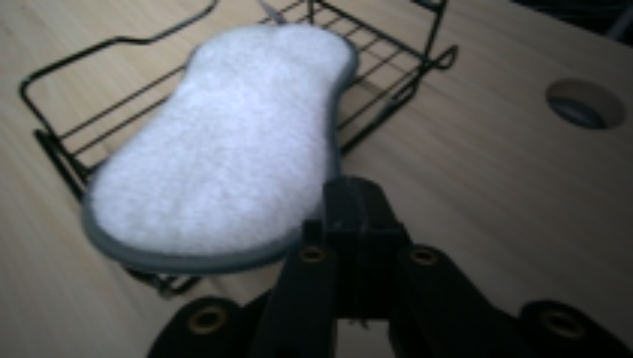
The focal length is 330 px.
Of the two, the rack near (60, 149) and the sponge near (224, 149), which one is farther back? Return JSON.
{"value": "rack"}

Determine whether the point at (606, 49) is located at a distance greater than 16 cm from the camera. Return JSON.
{"value": true}

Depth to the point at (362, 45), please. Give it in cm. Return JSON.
{"value_cm": 26.3}

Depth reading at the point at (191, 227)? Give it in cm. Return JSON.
{"value_cm": 11.6}

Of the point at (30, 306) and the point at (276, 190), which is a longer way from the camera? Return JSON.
{"value": "point at (30, 306)"}

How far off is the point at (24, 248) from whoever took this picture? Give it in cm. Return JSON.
{"value_cm": 17.9}

